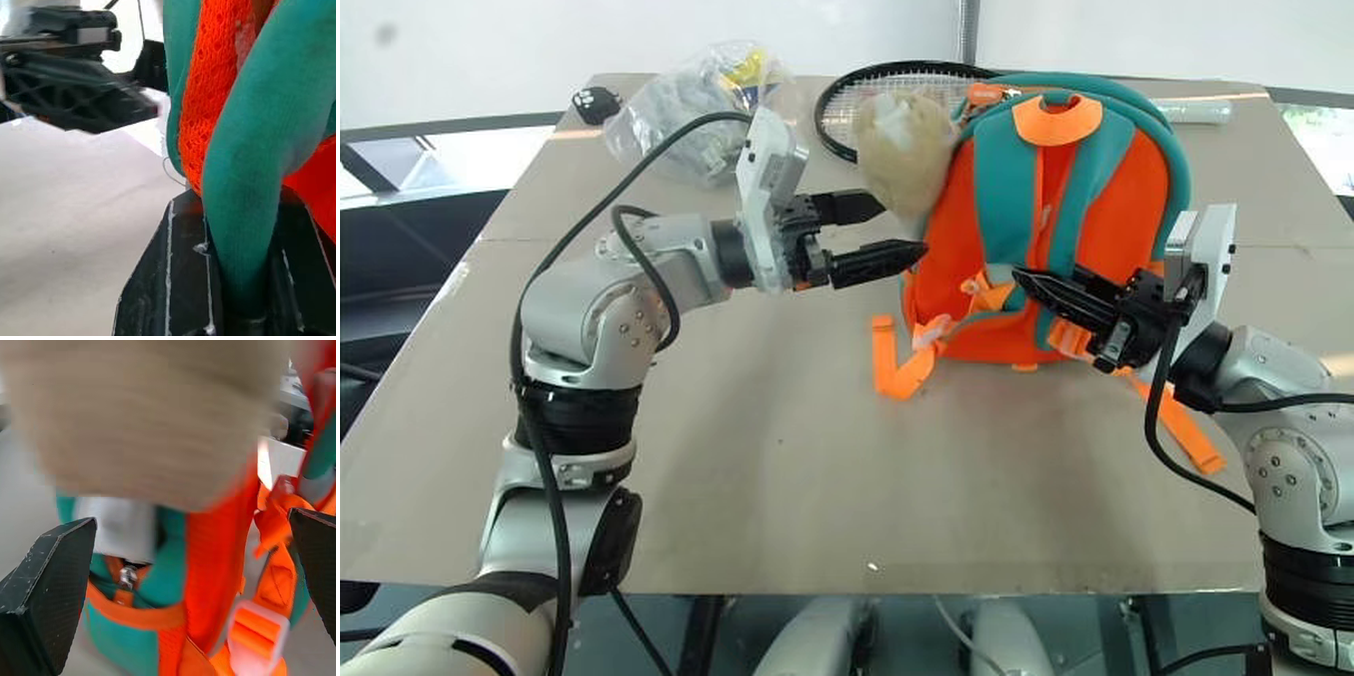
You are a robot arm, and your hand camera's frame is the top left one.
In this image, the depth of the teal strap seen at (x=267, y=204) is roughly 6.5 cm.
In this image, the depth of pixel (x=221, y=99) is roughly 7.5 cm.
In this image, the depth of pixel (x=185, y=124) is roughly 7.8 cm.
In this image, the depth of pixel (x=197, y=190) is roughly 7.9 cm.
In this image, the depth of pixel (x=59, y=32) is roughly 22.1 cm.
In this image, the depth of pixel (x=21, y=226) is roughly 45.9 cm.
